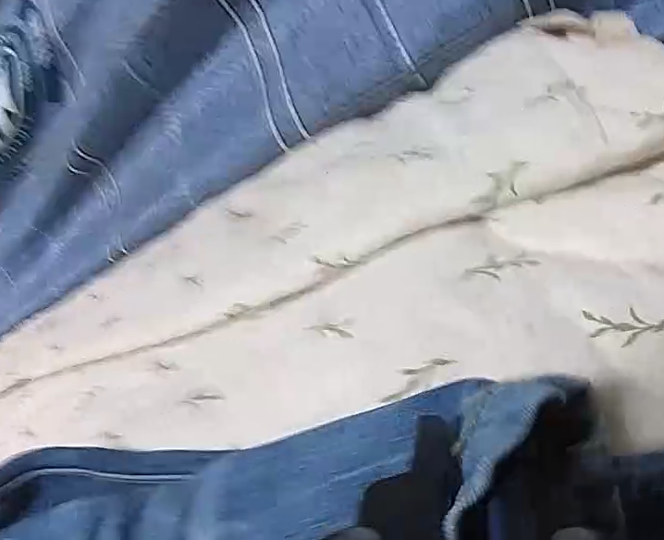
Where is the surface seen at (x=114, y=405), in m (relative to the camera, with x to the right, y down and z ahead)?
(-0.123, 0.072, 0.293)

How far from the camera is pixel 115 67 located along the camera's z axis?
0.34m

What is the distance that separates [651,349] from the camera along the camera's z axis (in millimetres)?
147

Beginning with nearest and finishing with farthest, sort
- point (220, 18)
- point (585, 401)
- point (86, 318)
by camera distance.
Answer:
point (585, 401), point (220, 18), point (86, 318)

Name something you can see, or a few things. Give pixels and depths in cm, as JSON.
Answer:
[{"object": "cream leaf-printed sheet", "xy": [541, 276], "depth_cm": 18.1}]

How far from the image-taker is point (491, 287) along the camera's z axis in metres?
0.19

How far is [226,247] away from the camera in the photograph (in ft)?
1.02

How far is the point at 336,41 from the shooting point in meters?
0.30

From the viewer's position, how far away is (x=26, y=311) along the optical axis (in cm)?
44.2

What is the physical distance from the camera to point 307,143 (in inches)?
12.52

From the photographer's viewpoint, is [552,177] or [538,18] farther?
[538,18]

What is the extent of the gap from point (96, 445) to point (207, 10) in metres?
0.25

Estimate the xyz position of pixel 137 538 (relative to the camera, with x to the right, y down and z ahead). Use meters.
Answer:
(-0.078, 0.098, 0.189)

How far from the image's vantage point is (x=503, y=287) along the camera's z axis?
186mm

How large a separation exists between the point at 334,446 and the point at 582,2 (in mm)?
252

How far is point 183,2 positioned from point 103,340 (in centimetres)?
20.8

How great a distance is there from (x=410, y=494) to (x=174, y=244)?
286 mm
